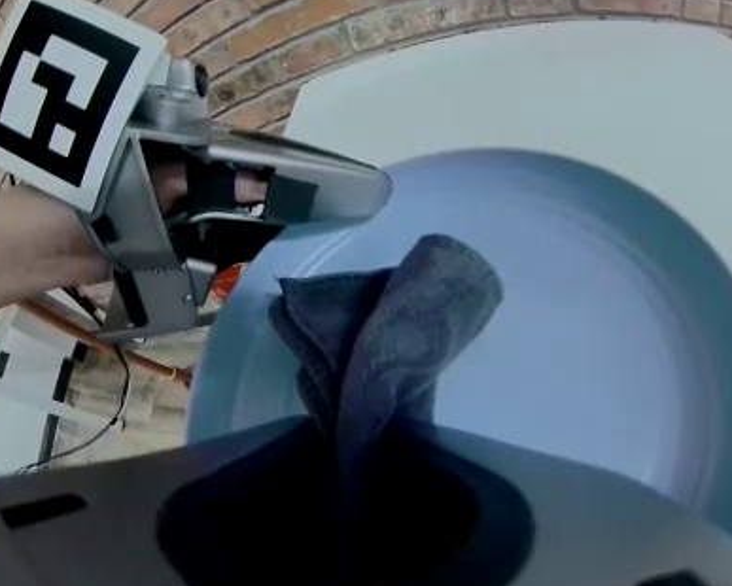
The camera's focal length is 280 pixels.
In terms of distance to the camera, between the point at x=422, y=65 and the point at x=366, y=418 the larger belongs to the point at x=422, y=65.
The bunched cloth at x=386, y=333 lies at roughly 3.9 inches from the camera.
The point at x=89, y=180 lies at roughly 2.5 inches from the camera.
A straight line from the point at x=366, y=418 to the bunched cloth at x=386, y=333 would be 1.2 inches long.
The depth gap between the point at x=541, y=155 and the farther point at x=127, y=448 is 36.5 inches.
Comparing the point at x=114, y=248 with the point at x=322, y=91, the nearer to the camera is the point at x=114, y=248.
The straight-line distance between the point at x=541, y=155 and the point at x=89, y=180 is 7.7 inches.
